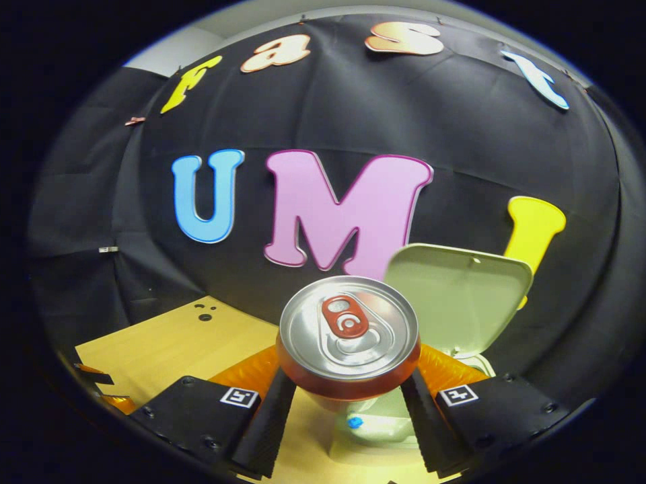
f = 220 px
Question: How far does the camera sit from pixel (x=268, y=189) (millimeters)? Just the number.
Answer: 495

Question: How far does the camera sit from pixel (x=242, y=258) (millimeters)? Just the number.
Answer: 607

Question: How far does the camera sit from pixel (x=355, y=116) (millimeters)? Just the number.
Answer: 373

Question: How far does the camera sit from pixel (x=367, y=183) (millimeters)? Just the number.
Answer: 403

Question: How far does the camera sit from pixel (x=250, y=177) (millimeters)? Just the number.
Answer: 503

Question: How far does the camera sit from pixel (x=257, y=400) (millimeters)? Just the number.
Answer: 61

